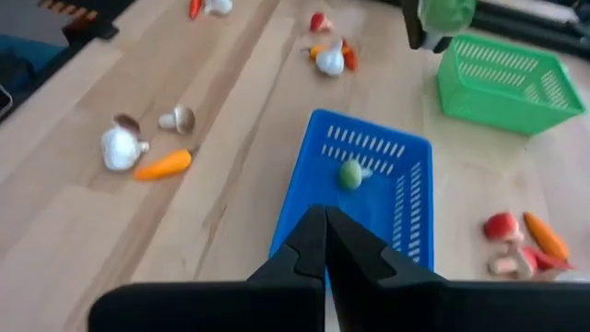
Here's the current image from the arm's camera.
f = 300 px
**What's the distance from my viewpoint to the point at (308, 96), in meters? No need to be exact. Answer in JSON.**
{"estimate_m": 0.36}

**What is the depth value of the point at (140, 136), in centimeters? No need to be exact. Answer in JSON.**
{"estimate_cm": 30}

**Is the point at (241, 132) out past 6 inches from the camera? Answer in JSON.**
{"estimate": true}

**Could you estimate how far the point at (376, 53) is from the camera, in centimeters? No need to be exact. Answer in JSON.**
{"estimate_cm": 44}

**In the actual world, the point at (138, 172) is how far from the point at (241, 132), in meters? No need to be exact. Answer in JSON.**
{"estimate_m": 0.11}

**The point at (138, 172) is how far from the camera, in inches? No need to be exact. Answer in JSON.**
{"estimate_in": 11}

